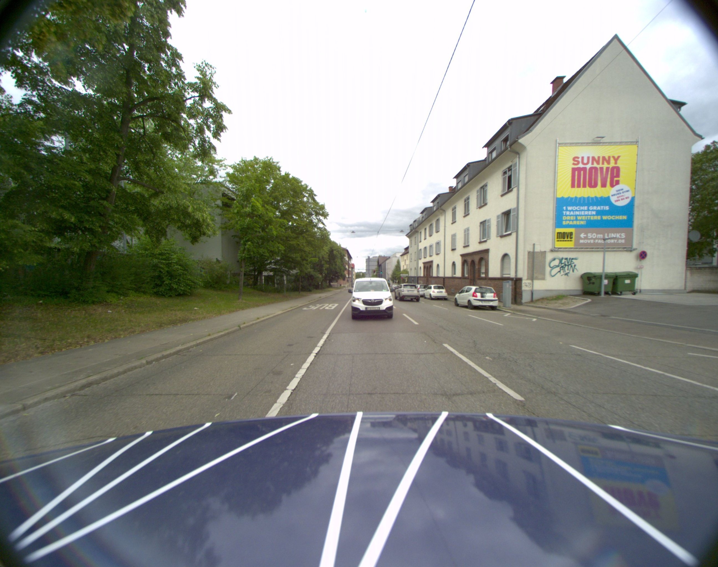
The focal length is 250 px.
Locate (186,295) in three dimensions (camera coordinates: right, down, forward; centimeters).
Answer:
(-976, 53, 1411)

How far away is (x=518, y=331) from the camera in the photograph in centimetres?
913

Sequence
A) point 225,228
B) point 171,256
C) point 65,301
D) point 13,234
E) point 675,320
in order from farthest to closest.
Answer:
1. point 225,228
2. point 171,256
3. point 675,320
4. point 65,301
5. point 13,234

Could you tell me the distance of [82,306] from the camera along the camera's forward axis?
8.67m

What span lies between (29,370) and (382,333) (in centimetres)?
778

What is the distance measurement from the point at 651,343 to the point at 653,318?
464 cm

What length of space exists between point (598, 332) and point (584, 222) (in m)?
10.7

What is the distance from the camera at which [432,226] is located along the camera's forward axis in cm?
3876

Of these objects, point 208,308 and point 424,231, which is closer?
point 208,308

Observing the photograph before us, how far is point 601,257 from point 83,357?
24.3 meters

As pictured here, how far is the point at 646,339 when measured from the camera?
7.93 m

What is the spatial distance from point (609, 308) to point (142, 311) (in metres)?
21.3

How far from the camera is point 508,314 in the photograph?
14.3 metres

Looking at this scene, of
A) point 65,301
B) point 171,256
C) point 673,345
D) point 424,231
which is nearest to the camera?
point 673,345

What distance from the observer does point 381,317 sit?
1231 centimetres

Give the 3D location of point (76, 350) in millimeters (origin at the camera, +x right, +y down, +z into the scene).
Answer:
(-6475, 1455, 5754)

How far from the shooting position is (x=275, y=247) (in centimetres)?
1664

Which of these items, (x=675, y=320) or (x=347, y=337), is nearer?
(x=347, y=337)

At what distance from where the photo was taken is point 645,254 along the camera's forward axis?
16.0 m

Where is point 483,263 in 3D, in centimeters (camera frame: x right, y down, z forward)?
(1094, -205, 2243)

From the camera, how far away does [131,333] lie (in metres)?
7.31

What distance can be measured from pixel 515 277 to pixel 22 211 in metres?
22.4

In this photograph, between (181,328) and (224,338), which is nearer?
(224,338)
